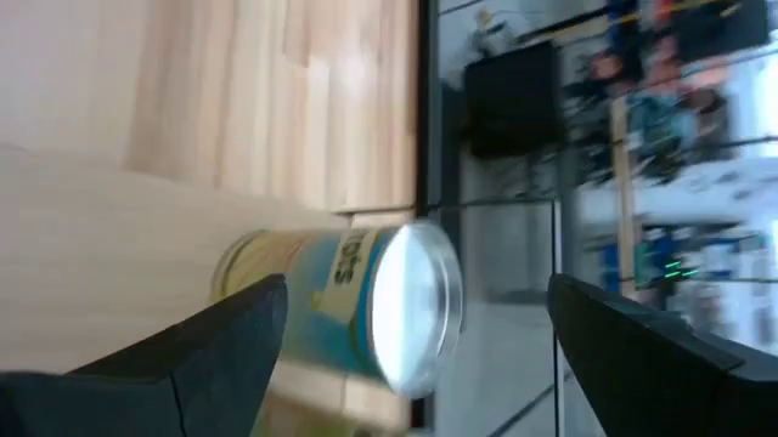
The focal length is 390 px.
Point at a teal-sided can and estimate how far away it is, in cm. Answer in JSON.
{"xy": [373, 278], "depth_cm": 13.6}
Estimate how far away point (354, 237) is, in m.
0.15
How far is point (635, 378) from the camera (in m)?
0.07
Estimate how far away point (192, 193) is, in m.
0.19
